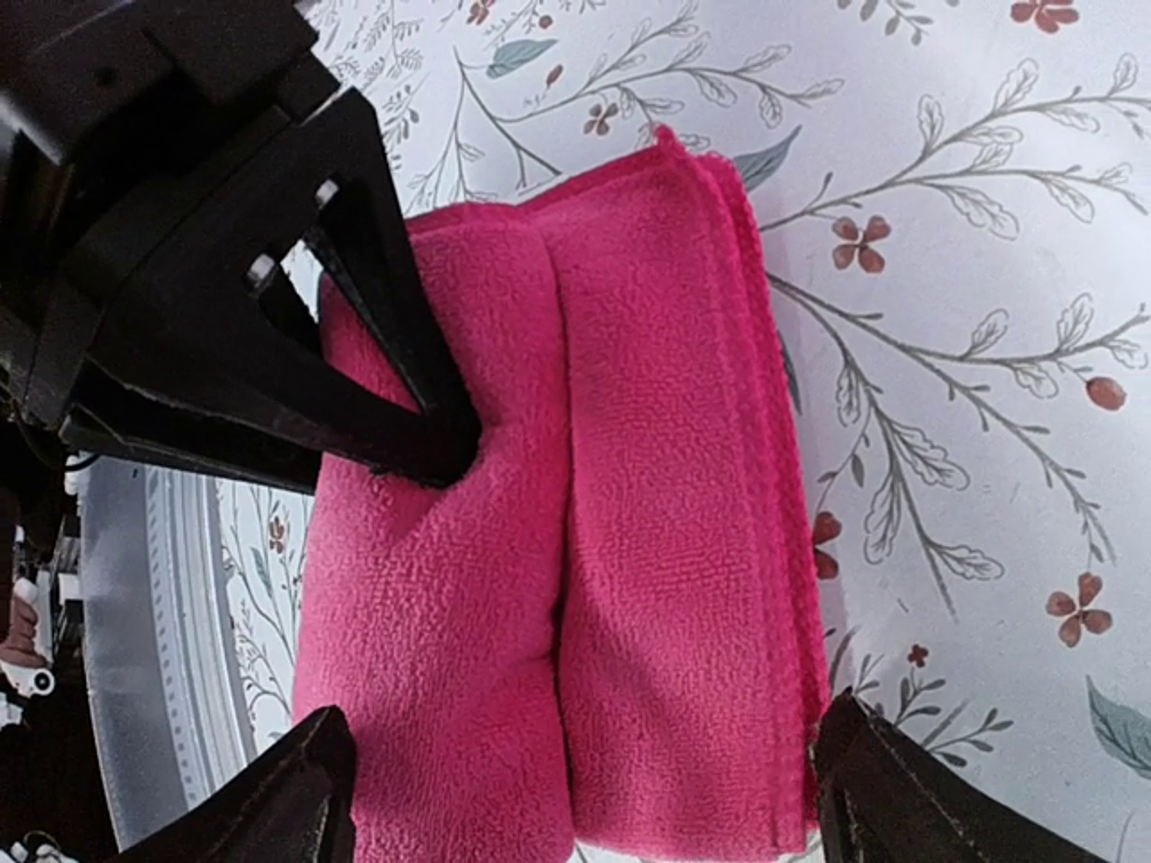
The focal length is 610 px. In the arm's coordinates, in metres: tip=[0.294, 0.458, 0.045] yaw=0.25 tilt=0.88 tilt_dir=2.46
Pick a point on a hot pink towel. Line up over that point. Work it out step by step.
Hot pink towel: at (565, 646)
Where the gripper would land: (645, 716)
Offset right in the image: about -0.019 m
Offset up in the image: about 0.013 m
Image right, in the arm's axes = (cos(yaw), sin(yaw)) = (cos(0.25), sin(0.25)) = (0.969, 0.247)
Image up, in the arm's axes = (-sin(yaw), cos(yaw)) = (-0.247, 0.969)
Move = offset right * image right + offset up * image up = -0.019 * (0.969, 0.247) + 0.013 * (-0.247, 0.969) = (-0.022, 0.008) m
New position = tip + move = (0.294, 0.458) + (-0.022, 0.008) = (0.272, 0.466) m
Length of the move = sqrt((-0.022)^2 + 0.008^2) = 0.023 m
Lined up before moving (within 0.02 m)? 0.023 >= 0.02, so no
